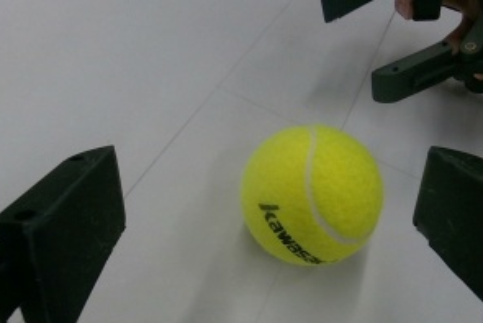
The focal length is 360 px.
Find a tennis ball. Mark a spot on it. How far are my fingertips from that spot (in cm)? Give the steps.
Where the fingertips would meet: at (262, 181), depth ~ 10.8 cm
Tennis ball: at (311, 187), depth ~ 14.1 cm
Forward = object depth - fingertip depth = 14.1 - 10.8 = 3.3 cm
Right of the fingertips ~ 2.1 cm
Down from the fingertips ~ 0.1 cm
Distance = sqrt(forward**2 + right**2 + down**2) = sqrt(3.3**2 + 2.1**2 + 0.1**2) = 3.9 cm
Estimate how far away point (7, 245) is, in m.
0.065
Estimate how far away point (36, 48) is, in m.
0.244
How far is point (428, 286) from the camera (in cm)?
19.5
